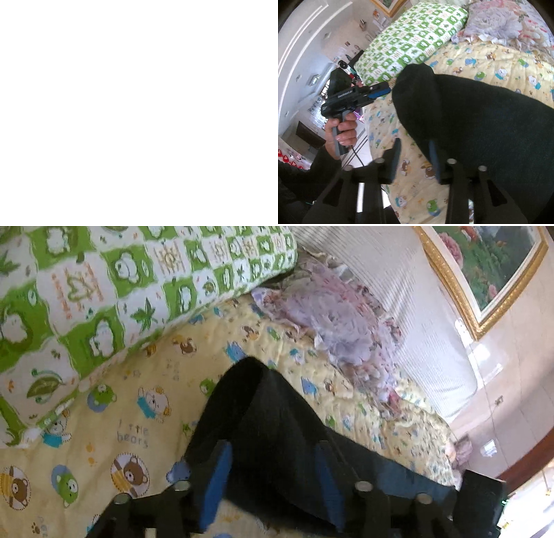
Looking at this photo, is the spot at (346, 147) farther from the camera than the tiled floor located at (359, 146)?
No.
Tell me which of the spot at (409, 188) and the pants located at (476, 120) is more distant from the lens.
My answer is the spot at (409, 188).
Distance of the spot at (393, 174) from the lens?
7.3 centimeters, roughly.
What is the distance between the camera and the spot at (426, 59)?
I'd say 36.5 centimeters.
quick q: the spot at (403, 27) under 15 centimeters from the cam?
No.
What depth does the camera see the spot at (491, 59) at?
It's roughly 17.5 centimeters from the lens.
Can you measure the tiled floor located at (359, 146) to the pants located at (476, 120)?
~236.7 centimeters
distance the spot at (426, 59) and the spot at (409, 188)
40.4 centimeters
